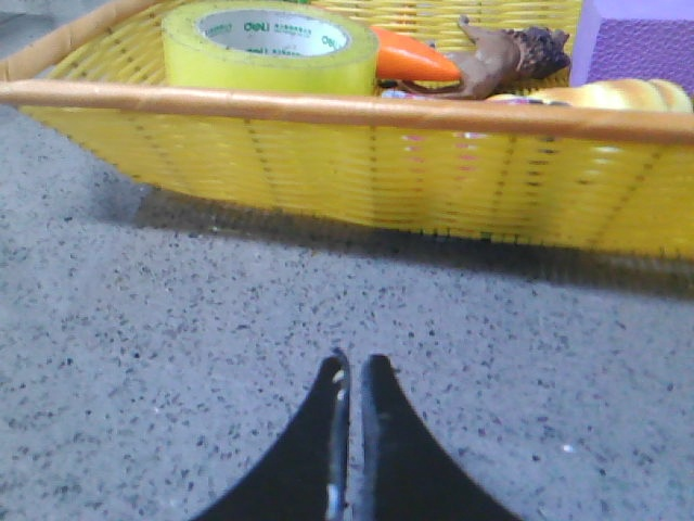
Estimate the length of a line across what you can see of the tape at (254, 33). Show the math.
True size ≈ 10.5 cm
Opposite edges: (163, 40), (376, 51)
Apparent size = sqrt((376 - 163)^2 + (51 - 40)^2) = 213 px
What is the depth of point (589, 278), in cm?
21.7
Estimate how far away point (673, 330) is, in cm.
19.5
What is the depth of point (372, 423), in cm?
8.5
